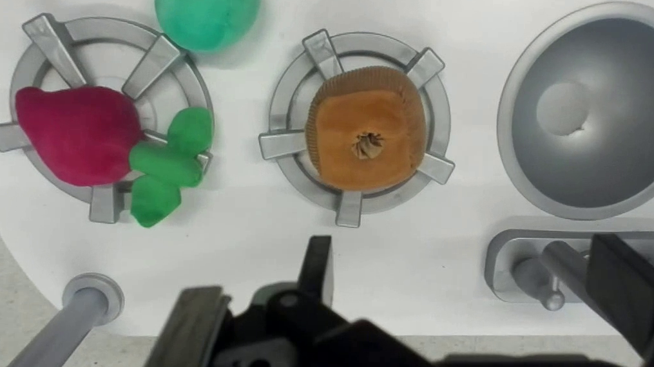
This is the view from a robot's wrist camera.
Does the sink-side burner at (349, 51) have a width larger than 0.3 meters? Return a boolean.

False

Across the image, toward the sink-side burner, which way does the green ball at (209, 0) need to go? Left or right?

right

